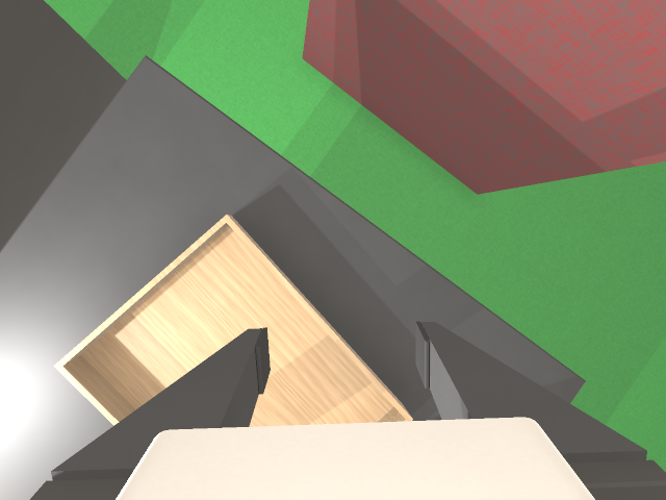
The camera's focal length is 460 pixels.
How far off is the tray @ (212, 318) from whoever took this picture? Reply in plain English.
It's about 17.0 in away.
What is the depth value of the point at (537, 249)? Reply in plain English.
Approximately 48.2 in.
Which lies at a shorter distance from the camera: the point at (135, 27) or the point at (634, 22)? Reply in plain English.
It's the point at (634, 22).
Checking: how far is the point at (211, 301) from my camera right now? Reply in plain English.
The point at (211, 301) sits about 16.9 in away.
Identify the one closer to the camera: the point at (656, 79) or the point at (431, 77). Reply in plain English.
The point at (656, 79).
Can you measure the tray @ (212, 318) to the point at (634, 22)? Reply in plain English.
roughly 19.9 in
Can you tell how far the point at (289, 355) is from the camera? Reply in plain English.
17.4 in or so.
